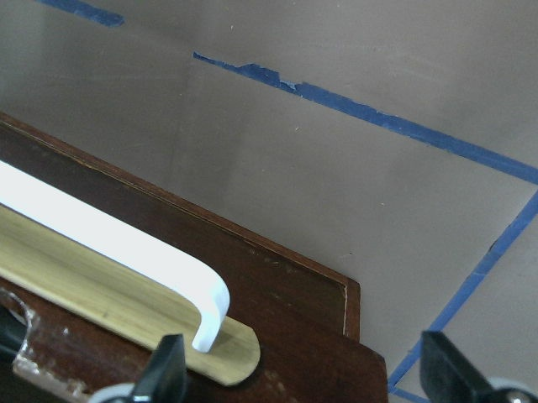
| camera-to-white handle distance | 5.8 inches |
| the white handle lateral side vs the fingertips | left |
